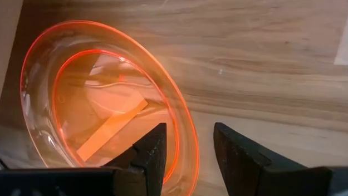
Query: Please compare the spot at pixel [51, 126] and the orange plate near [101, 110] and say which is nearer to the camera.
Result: the orange plate near [101, 110]
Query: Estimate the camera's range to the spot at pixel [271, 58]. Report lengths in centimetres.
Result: 8.8 centimetres
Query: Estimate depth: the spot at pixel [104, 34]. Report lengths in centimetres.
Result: 12.1 centimetres
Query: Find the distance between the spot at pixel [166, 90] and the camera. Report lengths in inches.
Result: 4.6 inches
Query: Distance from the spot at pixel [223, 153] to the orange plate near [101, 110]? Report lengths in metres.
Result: 0.100 metres
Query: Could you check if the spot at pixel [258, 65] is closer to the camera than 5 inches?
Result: yes
